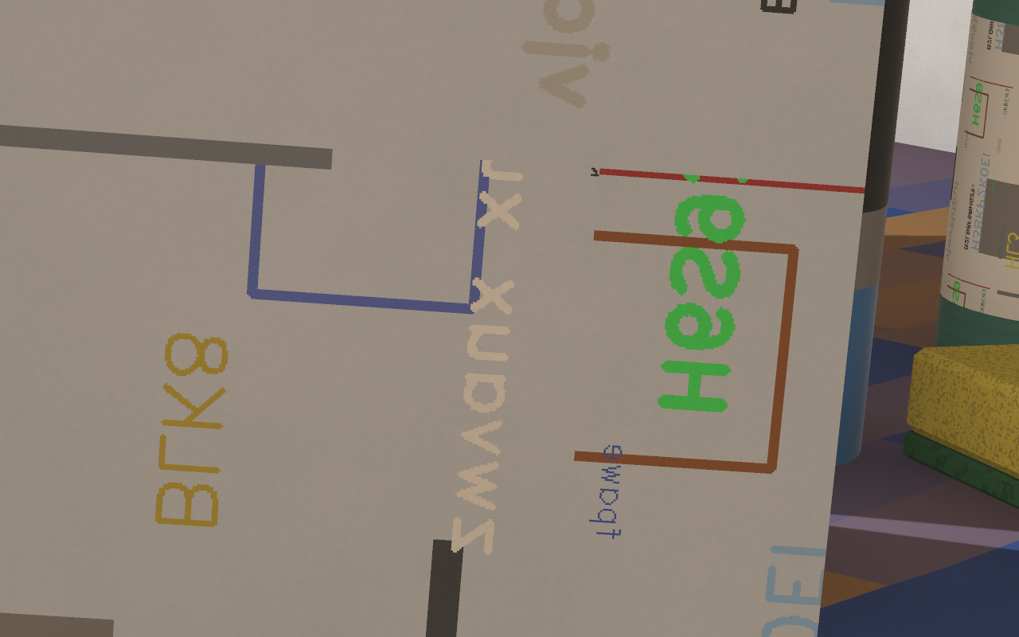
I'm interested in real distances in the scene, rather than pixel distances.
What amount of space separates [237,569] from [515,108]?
0.224ft

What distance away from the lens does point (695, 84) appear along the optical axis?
382 millimetres

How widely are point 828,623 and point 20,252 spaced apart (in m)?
0.24

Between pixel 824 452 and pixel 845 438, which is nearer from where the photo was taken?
pixel 824 452

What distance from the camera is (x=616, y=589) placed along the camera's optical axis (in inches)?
15.55

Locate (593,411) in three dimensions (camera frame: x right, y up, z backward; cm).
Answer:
(1.1, -1.2, -39.0)

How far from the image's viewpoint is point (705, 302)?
387 mm

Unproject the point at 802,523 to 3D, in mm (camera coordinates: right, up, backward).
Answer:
(37, -26, -394)

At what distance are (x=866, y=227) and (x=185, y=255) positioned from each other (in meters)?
0.32

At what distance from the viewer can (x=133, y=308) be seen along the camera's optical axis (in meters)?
0.38

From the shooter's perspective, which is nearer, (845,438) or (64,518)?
(64,518)

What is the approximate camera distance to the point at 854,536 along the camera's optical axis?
63.5 cm

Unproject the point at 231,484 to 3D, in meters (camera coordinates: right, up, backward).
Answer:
(-0.035, -0.021, -0.389)

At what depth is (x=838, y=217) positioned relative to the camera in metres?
0.39

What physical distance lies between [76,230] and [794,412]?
0.303ft

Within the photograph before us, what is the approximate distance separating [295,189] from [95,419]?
38 mm

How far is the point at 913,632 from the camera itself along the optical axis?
573 mm

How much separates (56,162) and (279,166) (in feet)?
0.09

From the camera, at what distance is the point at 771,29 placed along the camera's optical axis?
0.38 m

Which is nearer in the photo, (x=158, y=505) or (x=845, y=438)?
(x=158, y=505)

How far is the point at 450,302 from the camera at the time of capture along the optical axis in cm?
38.6
